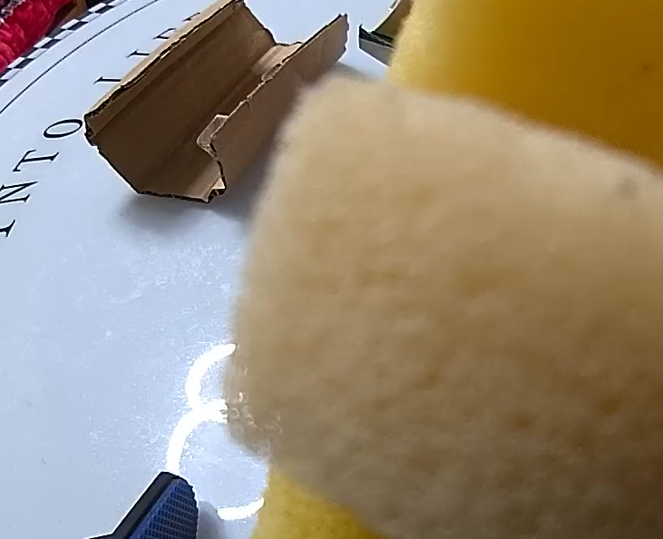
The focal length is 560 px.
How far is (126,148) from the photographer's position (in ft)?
0.589

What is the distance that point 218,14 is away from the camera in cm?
19.8

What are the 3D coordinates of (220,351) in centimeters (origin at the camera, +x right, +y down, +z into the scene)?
(-2.8, 2.0, 13.7)

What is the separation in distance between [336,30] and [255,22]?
44 millimetres

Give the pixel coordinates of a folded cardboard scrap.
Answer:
(209,121)

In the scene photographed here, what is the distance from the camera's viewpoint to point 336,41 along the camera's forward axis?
20.7cm

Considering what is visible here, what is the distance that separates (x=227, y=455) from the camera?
0.385 feet

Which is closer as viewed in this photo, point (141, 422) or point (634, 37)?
point (634, 37)

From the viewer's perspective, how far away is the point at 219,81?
0.688 ft

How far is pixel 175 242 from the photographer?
0.165m

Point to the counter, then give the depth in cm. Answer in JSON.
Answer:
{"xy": [81, 322], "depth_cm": 15.0}

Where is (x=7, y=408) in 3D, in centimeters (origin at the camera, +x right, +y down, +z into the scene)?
(-9.2, 3.5, 13.4)

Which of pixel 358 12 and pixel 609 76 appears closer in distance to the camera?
pixel 609 76

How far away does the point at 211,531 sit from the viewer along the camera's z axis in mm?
106

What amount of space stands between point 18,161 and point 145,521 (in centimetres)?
19.3

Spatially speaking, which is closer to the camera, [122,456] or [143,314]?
[122,456]

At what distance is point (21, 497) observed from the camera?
11.6 cm

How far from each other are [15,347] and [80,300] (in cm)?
2.5

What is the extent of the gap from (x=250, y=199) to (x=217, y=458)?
84 millimetres
